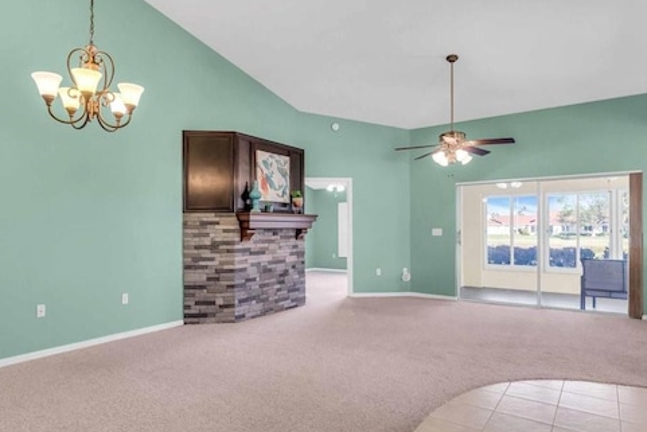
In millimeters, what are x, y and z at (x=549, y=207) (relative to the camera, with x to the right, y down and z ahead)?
(3604, -125, 6865)

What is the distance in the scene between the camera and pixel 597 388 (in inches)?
131

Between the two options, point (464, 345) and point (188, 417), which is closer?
point (188, 417)

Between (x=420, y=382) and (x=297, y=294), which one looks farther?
(x=297, y=294)

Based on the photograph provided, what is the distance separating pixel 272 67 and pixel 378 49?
61.9 inches

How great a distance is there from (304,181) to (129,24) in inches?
131

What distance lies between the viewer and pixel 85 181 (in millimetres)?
4173

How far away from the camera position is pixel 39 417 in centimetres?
258

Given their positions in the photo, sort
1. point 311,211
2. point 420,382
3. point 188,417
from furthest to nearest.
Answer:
point 311,211 > point 420,382 > point 188,417

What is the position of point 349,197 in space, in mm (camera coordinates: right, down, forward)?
(433, -333, 7329)

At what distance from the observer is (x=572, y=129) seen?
6.24 m

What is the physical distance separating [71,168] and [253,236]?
2359 millimetres

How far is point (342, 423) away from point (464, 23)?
4.04 metres

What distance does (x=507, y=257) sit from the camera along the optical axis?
7915 mm

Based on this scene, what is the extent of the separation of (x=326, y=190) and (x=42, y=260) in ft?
27.4

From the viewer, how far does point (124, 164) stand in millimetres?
4530

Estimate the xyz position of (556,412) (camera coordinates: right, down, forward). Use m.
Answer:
(1.57, 1.34, 2.88)

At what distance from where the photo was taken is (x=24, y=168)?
12.2ft

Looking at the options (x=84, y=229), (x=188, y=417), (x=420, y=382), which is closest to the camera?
(x=188, y=417)

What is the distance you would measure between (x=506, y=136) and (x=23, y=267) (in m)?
6.71

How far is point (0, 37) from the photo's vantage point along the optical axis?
11.6 ft

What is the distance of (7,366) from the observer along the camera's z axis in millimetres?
3511
